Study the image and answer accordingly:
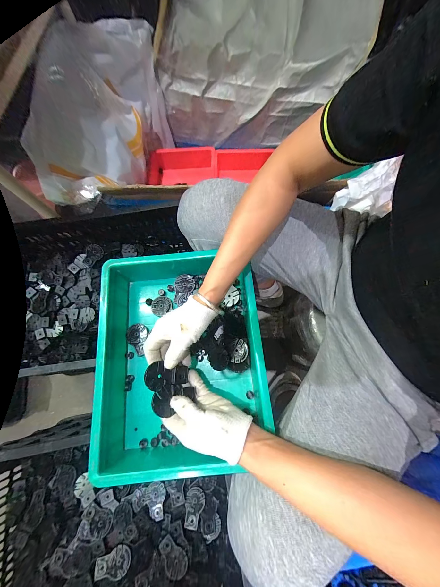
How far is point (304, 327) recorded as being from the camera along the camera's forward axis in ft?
1.850

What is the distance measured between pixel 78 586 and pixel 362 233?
82.2cm

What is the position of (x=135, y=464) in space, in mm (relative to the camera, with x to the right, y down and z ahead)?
(-125, 251, 312)

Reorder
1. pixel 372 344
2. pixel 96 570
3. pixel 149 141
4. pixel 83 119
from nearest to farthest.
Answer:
pixel 372 344, pixel 96 570, pixel 83 119, pixel 149 141

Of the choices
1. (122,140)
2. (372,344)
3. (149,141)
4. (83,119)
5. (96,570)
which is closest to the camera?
(372,344)

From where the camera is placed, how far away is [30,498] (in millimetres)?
458

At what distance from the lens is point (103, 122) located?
615 millimetres

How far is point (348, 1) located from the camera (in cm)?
58.2

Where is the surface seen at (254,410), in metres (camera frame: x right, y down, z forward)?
(0.061, 0.208, 0.377)

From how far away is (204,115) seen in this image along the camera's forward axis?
2.576 ft

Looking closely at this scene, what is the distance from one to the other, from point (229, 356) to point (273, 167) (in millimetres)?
304

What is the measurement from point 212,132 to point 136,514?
3.836ft

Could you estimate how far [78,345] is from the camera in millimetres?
542

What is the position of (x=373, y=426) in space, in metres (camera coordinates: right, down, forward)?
(0.212, 0.183, 0.292)

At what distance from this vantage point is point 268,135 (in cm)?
82.2

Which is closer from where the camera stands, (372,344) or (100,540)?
(372,344)

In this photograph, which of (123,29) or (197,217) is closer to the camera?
(197,217)

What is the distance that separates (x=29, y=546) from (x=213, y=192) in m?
0.797

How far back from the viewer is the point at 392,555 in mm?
188

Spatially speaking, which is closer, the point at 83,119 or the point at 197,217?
the point at 197,217

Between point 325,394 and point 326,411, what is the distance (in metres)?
0.027

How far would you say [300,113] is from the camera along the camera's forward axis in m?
0.743

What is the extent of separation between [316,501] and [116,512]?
0.446 m
